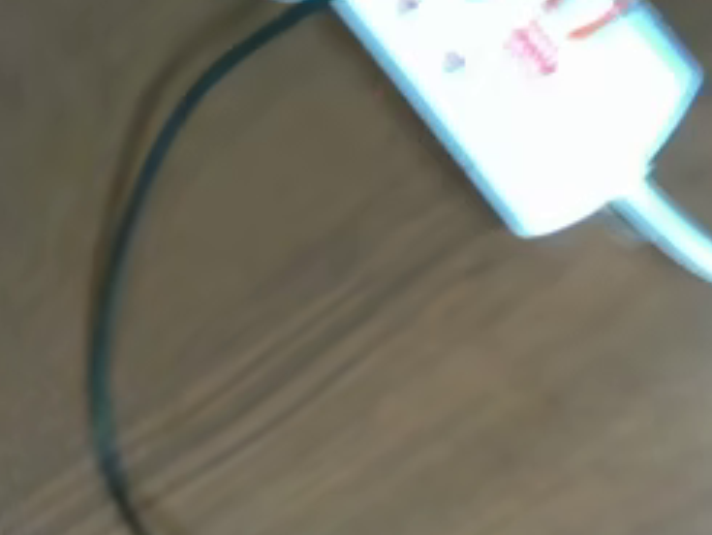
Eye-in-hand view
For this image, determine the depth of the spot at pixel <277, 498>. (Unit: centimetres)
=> 33.5 cm.
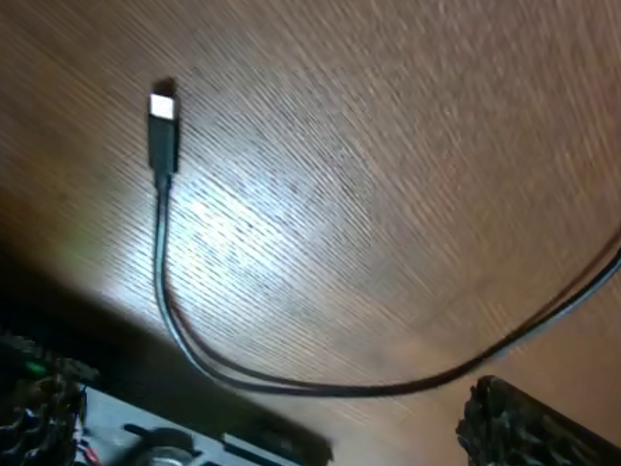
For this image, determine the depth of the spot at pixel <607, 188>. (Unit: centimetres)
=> 20.3 cm.
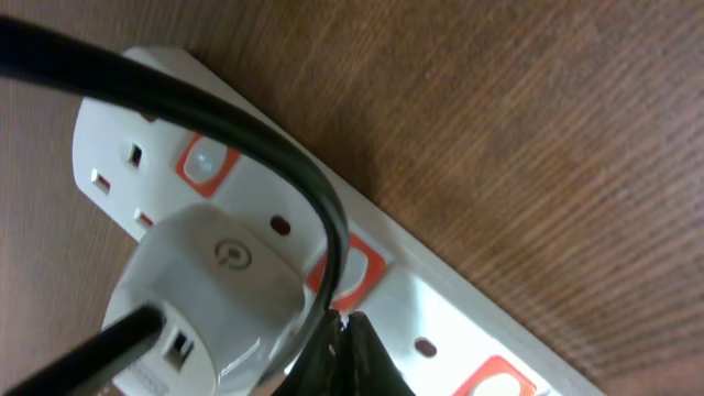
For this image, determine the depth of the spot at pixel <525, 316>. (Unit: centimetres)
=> 11.5 cm.
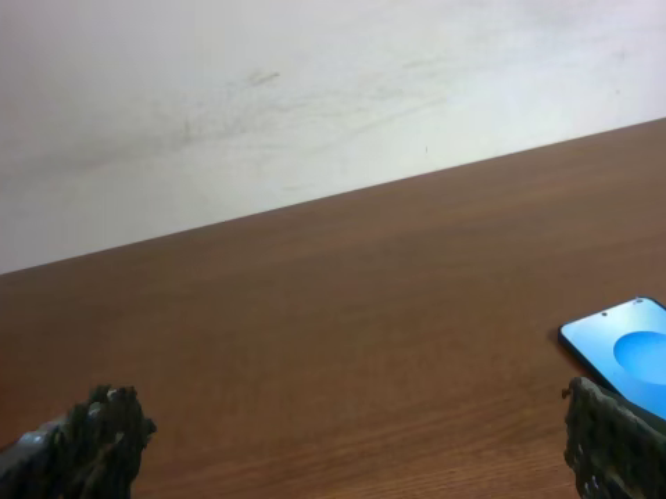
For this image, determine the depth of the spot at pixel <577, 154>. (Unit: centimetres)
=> 55.3 cm.
